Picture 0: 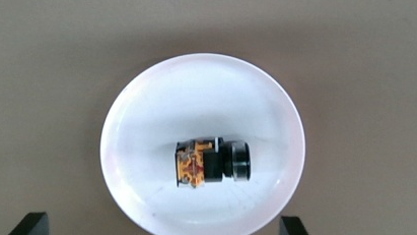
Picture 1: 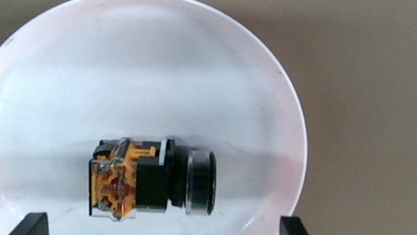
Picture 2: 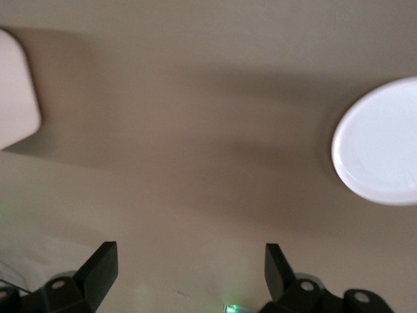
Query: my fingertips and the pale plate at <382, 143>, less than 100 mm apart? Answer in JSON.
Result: {"result": false}
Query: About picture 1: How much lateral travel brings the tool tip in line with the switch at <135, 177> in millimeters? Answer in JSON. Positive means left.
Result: {"left_mm": 19}
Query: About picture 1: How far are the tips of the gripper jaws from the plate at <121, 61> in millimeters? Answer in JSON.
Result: {"result_mm": 90}
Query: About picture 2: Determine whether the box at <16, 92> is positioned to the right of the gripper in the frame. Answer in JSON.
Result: {"result": false}
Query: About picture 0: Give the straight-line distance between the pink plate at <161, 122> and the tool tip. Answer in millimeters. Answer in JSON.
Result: {"result_mm": 202}
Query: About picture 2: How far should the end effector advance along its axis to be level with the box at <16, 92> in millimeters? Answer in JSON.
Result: {"result_mm": 279}
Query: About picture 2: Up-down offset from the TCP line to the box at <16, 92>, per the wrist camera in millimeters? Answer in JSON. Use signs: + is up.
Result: {"up_mm": 139}
